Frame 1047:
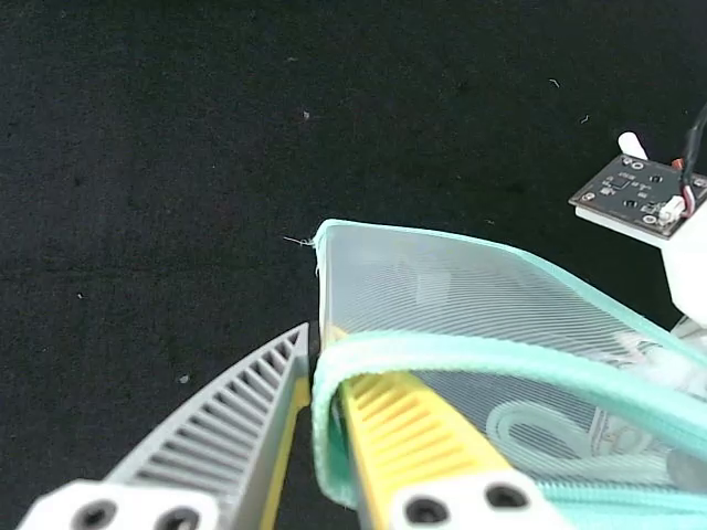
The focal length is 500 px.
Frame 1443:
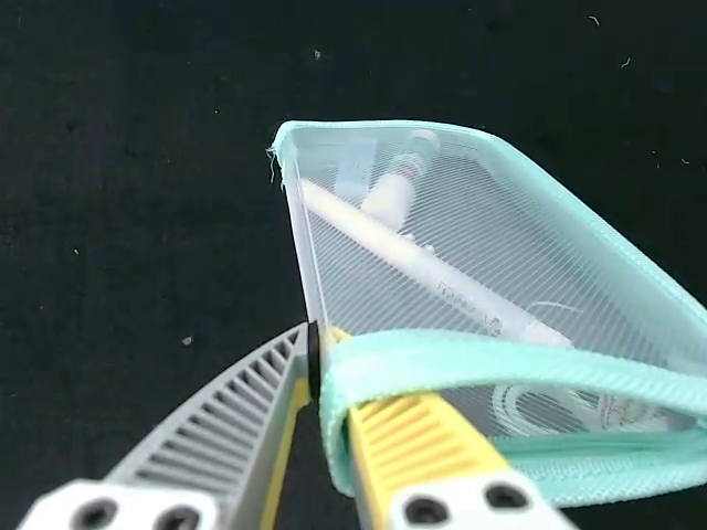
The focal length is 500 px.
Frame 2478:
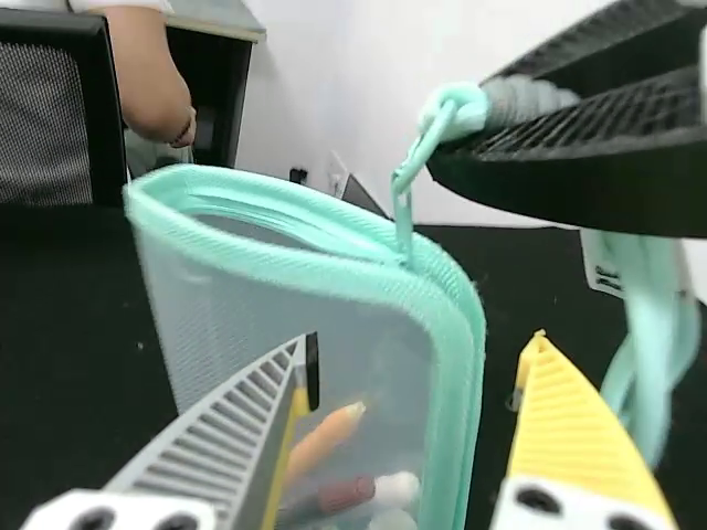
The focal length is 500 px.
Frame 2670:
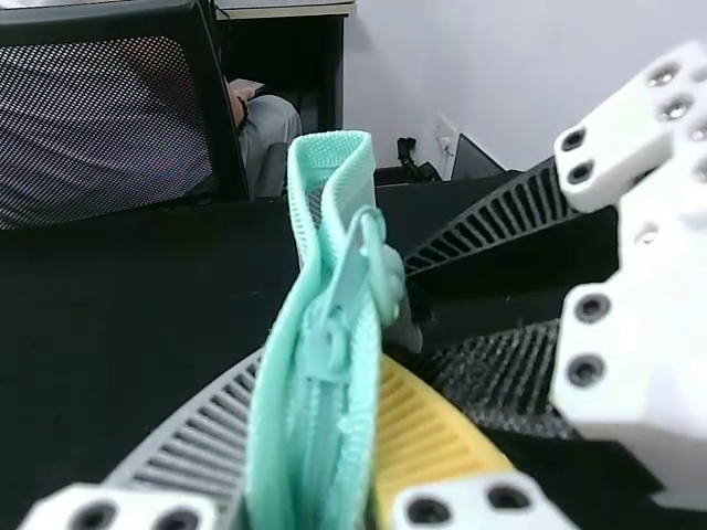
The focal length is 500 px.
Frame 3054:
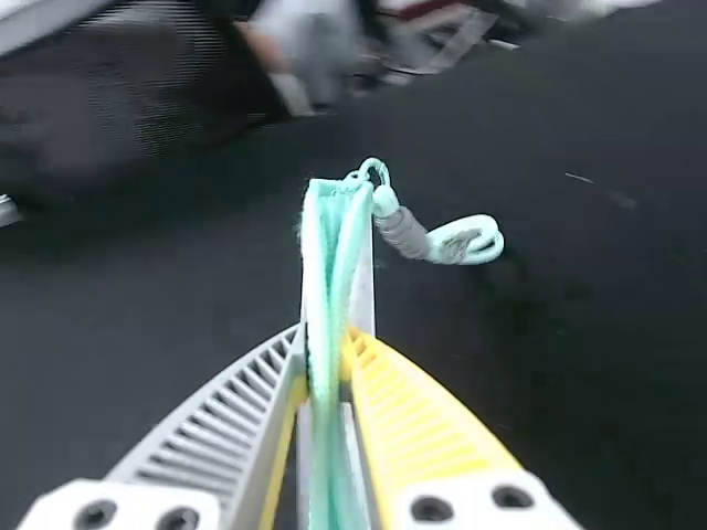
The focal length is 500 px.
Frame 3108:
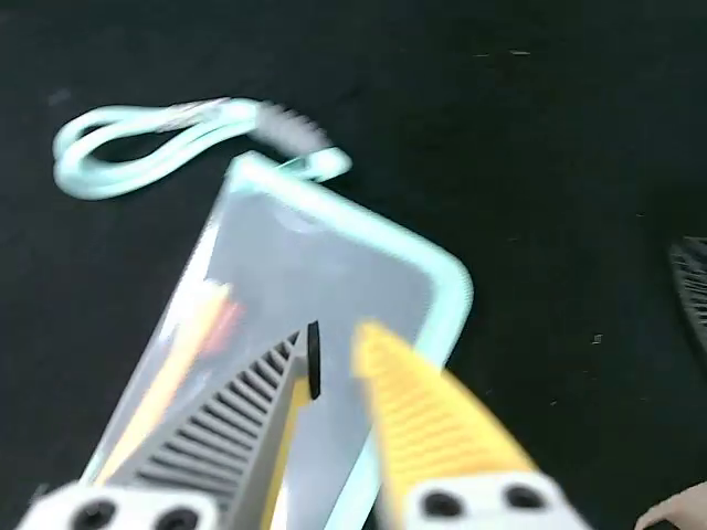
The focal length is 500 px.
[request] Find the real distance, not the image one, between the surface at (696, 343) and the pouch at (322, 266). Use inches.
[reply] about 7.6 in
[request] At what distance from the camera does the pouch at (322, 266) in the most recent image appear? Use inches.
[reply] about 9.8 in
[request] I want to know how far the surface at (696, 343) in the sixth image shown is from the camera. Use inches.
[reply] about 10.1 in
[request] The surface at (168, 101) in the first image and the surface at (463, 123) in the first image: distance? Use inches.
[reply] about 7.5 in
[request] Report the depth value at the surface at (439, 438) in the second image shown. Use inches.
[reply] about 3.3 in
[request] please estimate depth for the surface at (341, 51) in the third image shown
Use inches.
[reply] about 56.3 in
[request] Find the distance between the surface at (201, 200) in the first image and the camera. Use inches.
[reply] about 11.7 in
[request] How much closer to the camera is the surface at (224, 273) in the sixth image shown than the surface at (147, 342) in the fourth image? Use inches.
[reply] 4.4 in
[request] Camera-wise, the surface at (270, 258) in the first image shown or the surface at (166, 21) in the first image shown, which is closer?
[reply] the surface at (270, 258) in the first image shown
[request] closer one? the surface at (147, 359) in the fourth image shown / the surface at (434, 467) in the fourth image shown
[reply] the surface at (434, 467) in the fourth image shown
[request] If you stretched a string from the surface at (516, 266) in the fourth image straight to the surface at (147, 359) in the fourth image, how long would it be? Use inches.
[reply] about 11.9 in
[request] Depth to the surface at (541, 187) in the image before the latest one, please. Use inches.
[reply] about 12.7 in
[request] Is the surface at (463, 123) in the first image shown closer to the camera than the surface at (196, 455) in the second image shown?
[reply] no
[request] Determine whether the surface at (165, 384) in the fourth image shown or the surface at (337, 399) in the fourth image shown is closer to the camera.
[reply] the surface at (337, 399) in the fourth image shown
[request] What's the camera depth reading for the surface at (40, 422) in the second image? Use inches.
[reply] about 9.7 in
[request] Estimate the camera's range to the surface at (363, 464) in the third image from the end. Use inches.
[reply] about 3.2 in
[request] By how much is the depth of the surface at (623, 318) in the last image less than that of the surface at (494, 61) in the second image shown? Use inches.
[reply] 2.6 in
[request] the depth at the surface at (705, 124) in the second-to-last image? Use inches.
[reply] about 12.6 in
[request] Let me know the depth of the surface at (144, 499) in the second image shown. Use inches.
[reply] about 2.8 in
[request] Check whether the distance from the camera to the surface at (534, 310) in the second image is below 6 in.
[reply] no
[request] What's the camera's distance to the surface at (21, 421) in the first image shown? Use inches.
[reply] about 10.0 in
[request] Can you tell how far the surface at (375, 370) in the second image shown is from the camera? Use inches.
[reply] about 4.0 in
